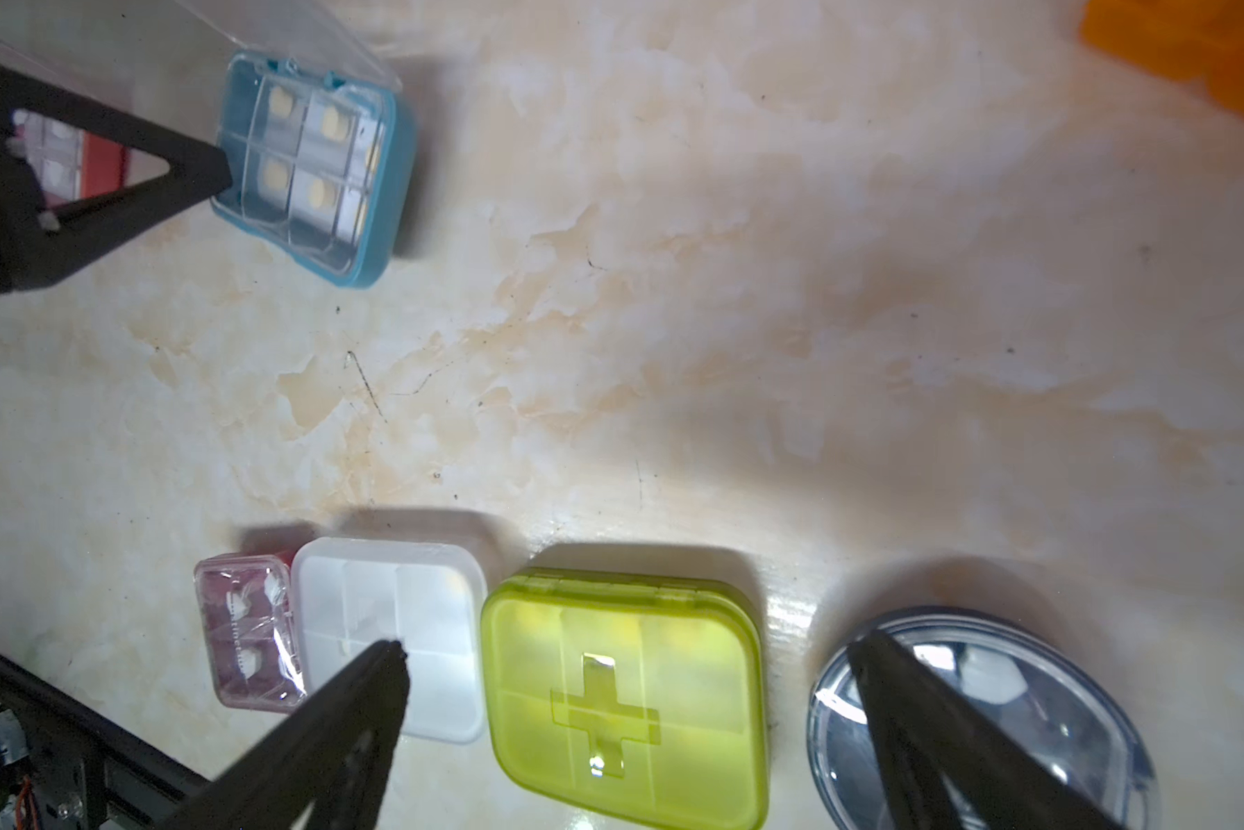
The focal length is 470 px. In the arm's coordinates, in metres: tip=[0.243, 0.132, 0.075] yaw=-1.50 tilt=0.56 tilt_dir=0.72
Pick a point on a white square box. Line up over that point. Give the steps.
White square box: pixel (383, 596)
Where the gripper would land: (707, 556)
Offset right in the image ≈ -0.125 m
Offset up in the image ≈ -0.024 m
Image right, in the arm's axes = (cos(yaw), sin(yaw)) = (cos(-1.50), sin(-1.50)) = (0.071, -0.997)
Image up, in the arm's axes = (-sin(yaw), cos(yaw)) = (0.997, 0.071)
Move = offset right × image right + offset up × image up = -0.125 × (0.071, -0.997) + (-0.024) × (0.997, 0.071) = (-0.033, 0.123) m
Target = tip + move = (0.243, 0.132) + (-0.033, 0.123) = (0.210, 0.255) m
Length of the move = √((-0.033)² + 0.123²) = 0.127 m
Lined up before the move (within 0.02 m)? 0.127 ≥ 0.02, so no
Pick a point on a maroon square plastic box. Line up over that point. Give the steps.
Maroon square plastic box: pixel (246, 640)
Where the gripper would land: (707, 556)
Offset right in the image ≈ -0.219 m
Offset up in the image ≈ -0.061 m
Image right, in the arm's axes = (cos(yaw), sin(yaw)) = (cos(-1.50), sin(-1.50)) = (0.071, -0.997)
Image up, in the arm's axes = (-sin(yaw), cos(yaw)) = (0.997, 0.071)
Move = offset right × image right + offset up × image up = -0.219 × (0.071, -0.997) + (-0.061) × (0.997, 0.071) = (-0.076, 0.214) m
Target = tip + move = (0.243, 0.132) + (-0.076, 0.214) = (0.167, 0.346) m
Length of the move = √((-0.076)² + 0.214²) = 0.227 m
Lined up before the move (within 0.02 m)? 0.227 ≥ 0.02, so no
